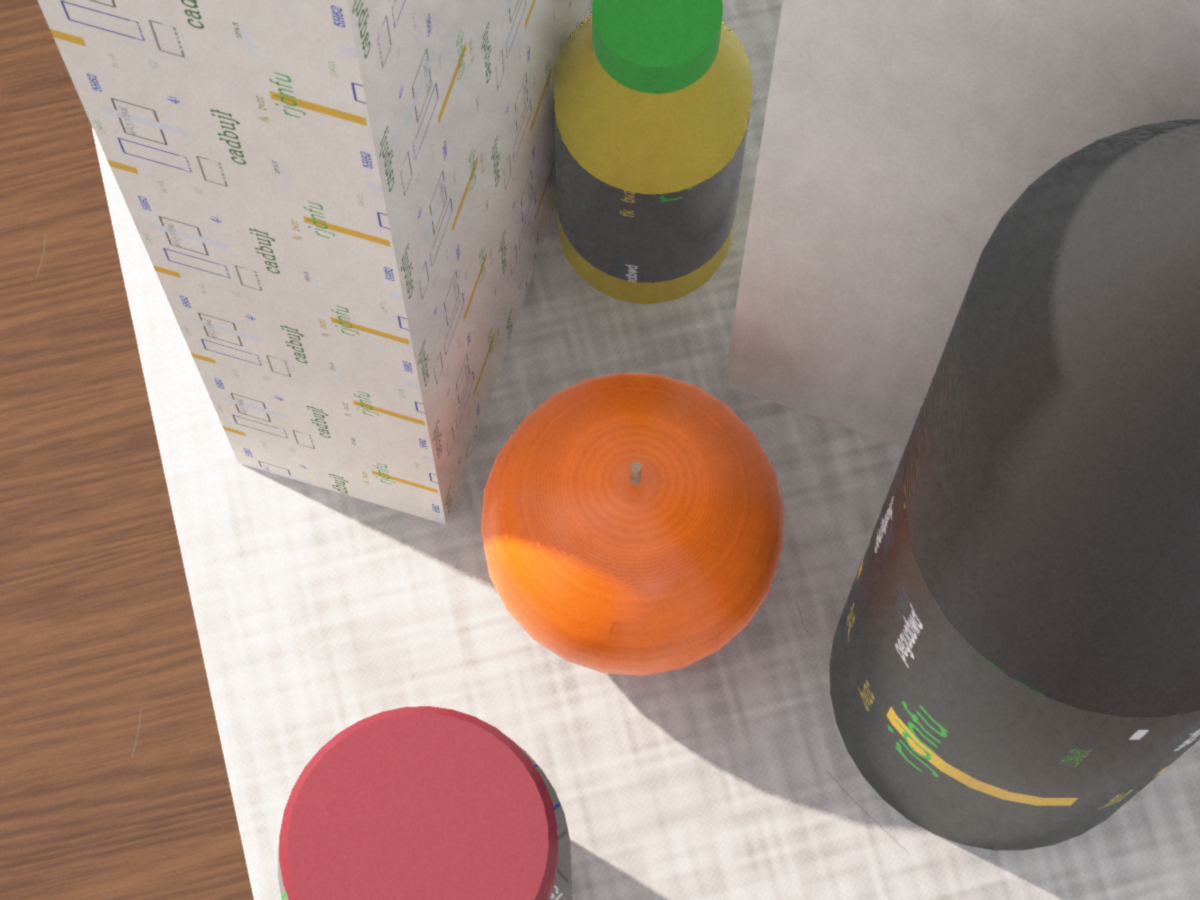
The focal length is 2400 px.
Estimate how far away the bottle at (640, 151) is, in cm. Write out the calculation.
Actual span ≈ 4.7 cm
Endpoints: (555, 151), (744, 151)
Span in pixels = 744 - 555 = 189 px
Distance from the camera = focal length * actual span / span in pixels = 2400 * 4.7 / 189 = 59.7 cm
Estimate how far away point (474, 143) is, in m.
0.513
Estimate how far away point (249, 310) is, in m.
0.520
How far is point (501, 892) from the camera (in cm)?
49.7
